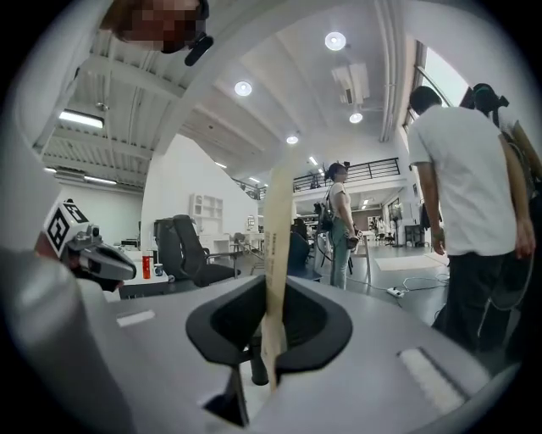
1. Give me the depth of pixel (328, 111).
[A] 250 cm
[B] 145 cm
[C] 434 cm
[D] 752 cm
[C] 434 cm
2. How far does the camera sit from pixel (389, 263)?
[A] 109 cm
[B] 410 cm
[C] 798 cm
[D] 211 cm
[D] 211 cm
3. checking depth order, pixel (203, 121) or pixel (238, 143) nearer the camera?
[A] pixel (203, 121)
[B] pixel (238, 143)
[A] pixel (203, 121)
